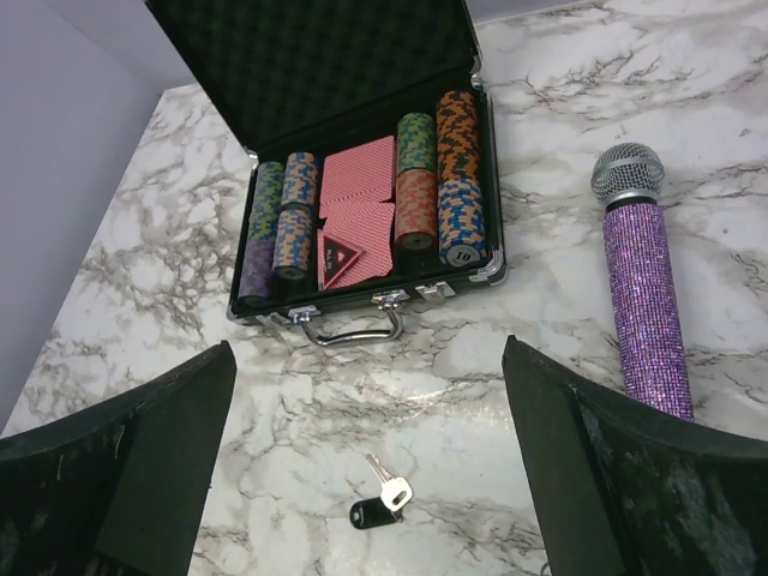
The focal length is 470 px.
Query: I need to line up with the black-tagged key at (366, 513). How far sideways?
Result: left 1.1 centimeters
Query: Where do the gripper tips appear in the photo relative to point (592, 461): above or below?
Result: above
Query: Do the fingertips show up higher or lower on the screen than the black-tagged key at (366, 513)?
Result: higher
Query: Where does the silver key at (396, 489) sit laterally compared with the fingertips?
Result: right 1.4 centimeters
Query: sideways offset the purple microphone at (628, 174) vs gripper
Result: right 18.4 centimeters
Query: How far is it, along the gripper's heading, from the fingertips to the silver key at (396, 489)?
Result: approximately 4.3 centimeters
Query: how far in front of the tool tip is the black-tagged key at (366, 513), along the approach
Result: approximately 2.9 centimeters
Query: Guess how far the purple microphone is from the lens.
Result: approximately 34.2 centimeters
